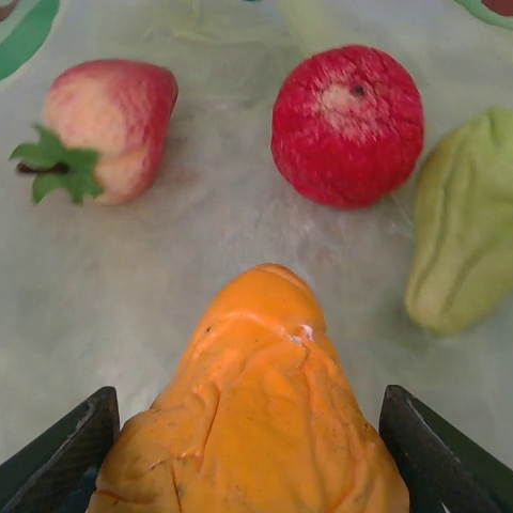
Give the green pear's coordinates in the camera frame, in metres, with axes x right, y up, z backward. (0.094, 0.017, -0.152)
